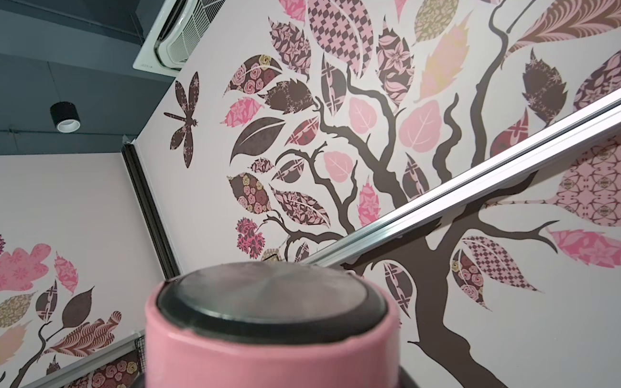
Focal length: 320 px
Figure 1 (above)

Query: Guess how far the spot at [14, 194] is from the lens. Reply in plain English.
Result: It's 61.7cm away.
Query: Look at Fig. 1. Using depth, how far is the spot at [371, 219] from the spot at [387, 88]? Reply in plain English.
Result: About 19.2cm apart.
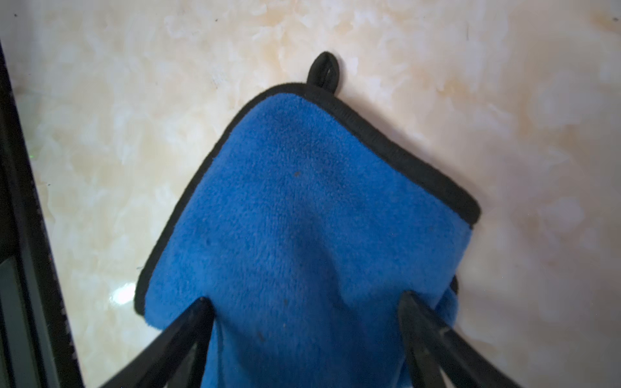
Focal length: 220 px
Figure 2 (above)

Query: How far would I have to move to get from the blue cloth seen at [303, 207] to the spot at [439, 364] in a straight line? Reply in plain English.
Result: My estimate is 6.9cm.
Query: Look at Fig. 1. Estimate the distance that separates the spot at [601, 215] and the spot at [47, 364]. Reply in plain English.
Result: Just about 89.7cm.
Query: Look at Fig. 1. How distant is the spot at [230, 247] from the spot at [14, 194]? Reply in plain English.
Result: 49.2cm or so.
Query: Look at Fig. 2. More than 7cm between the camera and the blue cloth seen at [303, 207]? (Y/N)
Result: Y.
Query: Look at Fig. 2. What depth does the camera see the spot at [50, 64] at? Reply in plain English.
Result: Around 21.0cm.
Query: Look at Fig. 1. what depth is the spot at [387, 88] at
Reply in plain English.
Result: Maybe 52.8cm.
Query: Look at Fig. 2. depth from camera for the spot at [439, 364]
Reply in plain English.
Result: About 6.5cm from the camera.
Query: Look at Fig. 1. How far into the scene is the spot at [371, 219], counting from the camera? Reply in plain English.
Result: Around 55.2cm.
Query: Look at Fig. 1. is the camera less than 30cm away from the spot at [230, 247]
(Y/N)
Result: N.
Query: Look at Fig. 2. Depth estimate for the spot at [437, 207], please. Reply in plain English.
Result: The spot at [437, 207] sits about 10.1cm away.
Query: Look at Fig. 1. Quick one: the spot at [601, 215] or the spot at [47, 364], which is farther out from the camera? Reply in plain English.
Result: The spot at [47, 364] is deeper.
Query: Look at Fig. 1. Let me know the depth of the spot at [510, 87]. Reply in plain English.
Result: 45.4cm from the camera.
